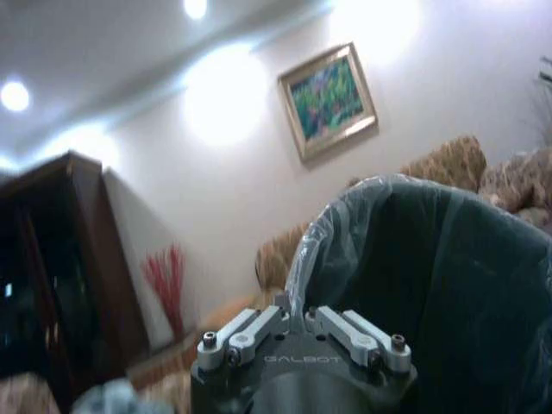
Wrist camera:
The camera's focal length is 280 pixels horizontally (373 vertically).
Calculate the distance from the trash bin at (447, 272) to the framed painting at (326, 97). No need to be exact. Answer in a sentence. Measured in 3D, the distance from the trash bin at (447, 272) to the framed painting at (326, 97) is 2.6 metres.
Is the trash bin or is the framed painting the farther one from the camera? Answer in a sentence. Measured from the camera, the farther of the trash bin and the framed painting is the framed painting.
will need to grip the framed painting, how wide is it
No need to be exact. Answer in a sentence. The width of the framed painting is 0.8 metres.
